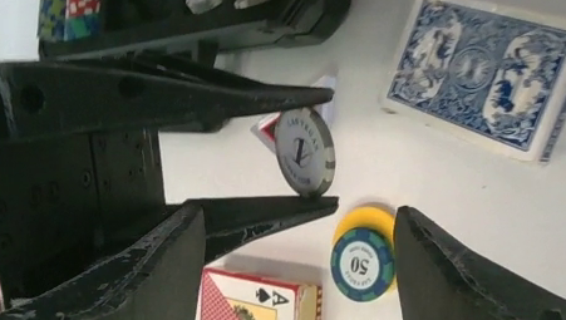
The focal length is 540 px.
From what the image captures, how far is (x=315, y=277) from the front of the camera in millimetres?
336

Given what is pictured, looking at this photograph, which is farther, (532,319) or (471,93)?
(471,93)

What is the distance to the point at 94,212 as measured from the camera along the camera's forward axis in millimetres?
200

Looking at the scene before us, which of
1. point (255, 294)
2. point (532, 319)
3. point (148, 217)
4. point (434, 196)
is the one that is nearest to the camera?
point (532, 319)

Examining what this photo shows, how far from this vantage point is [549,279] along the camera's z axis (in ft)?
0.79

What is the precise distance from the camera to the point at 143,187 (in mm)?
231

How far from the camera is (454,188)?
27.7 cm

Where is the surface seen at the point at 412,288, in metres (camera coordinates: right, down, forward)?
(0.030, 0.030, 0.126)

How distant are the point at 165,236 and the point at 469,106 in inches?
7.28

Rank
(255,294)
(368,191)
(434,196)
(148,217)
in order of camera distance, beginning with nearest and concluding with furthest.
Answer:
(148,217) → (434,196) → (368,191) → (255,294)

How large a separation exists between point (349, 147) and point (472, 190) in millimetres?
81

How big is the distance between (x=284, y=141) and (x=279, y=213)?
0.117 ft

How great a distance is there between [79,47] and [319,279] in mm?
281

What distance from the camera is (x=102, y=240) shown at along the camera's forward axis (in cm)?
20.2

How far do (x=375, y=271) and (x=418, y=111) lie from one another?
0.294 ft

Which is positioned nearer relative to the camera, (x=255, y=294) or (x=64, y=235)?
(x=64, y=235)

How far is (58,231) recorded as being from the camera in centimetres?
18.2

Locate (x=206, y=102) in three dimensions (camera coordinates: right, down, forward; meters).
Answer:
(-0.026, -0.020, 0.187)

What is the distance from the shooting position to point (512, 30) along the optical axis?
0.24 meters

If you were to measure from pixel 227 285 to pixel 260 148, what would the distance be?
94 mm

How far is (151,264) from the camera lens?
101 millimetres

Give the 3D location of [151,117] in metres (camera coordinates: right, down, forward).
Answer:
(-0.043, -0.014, 0.177)
